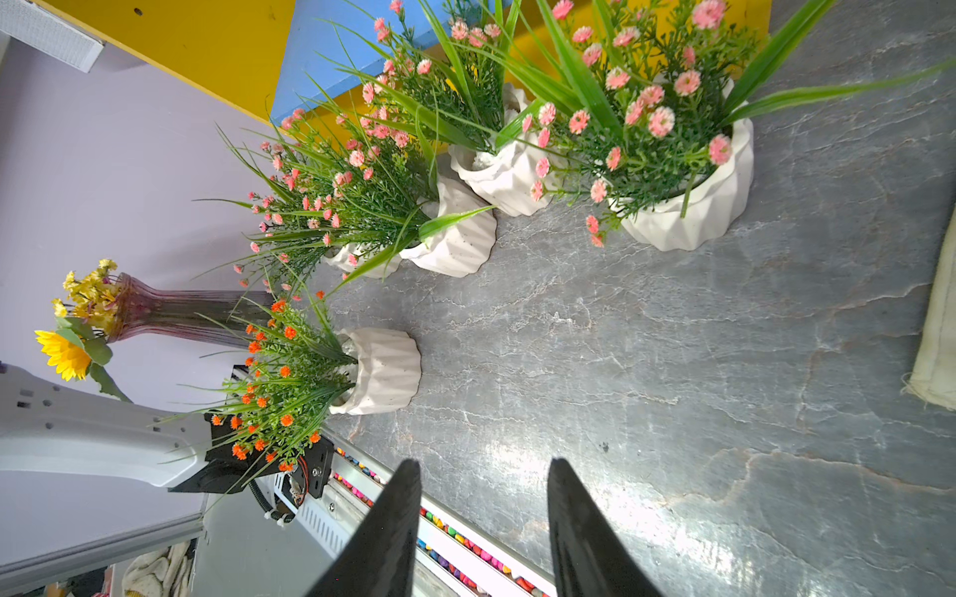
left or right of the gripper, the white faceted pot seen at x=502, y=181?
Right.
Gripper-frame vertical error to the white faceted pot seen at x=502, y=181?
1.5 inches up.
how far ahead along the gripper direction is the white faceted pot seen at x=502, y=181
9.2 inches.
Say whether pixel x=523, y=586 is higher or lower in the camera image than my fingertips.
Lower.
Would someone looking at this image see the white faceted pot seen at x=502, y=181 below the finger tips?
No.
